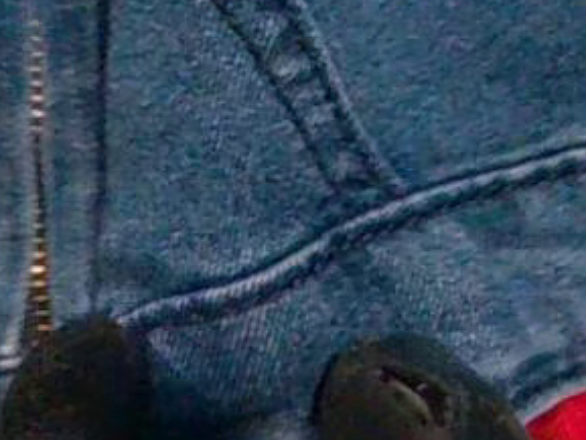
The camera depth at the spot at pixel (124, 203) is 10.8 cm.
The spot at pixel (47, 94) is more remote from the camera than the spot at pixel (376, 428) by 2.9 cm.
Of the spot at pixel (434, 67) and the spot at pixel (430, 388), nearest the camera position is the spot at pixel (430, 388).
Measured in 3D, the distance from the spot at pixel (124, 203) to the spot at pixel (430, 388) is 5.0 cm.
